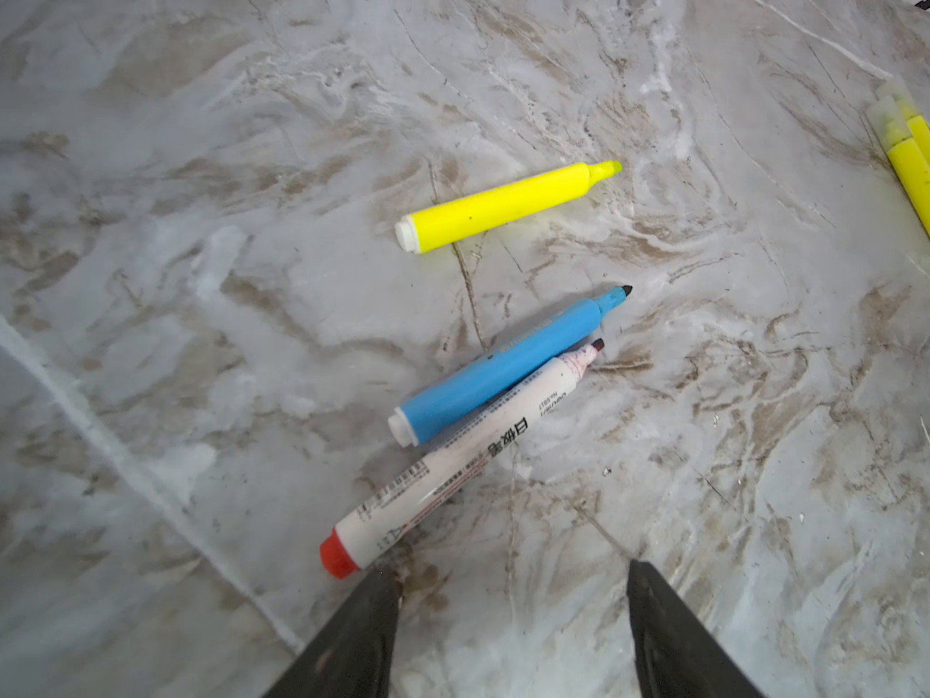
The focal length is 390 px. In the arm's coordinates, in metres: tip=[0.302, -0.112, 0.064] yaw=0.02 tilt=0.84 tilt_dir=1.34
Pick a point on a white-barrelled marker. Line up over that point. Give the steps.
White-barrelled marker: at (459, 460)
Going straight down, the gripper lands at: (472, 567)
Offset right in the image ≈ -0.009 m
Offset up in the image ≈ 0.033 m
Image right, in the arm's axes = (cos(yaw), sin(yaw)) = (cos(0.02), sin(0.02)) = (1.000, 0.020)
Image up, in the arm's axes = (-sin(yaw), cos(yaw)) = (-0.020, 1.000)
Move = offset right × image right + offset up × image up = -0.009 × (1.000, 0.020) + 0.033 × (-0.020, 1.000) = (-0.010, 0.033) m
New position = tip + move = (0.302, -0.112) + (-0.010, 0.033) = (0.292, -0.079) m
Distance to move = √((-0.010)² + 0.033²) = 0.034 m
Lined up already (within 0.02 m)? 0.034 ≥ 0.02, so no
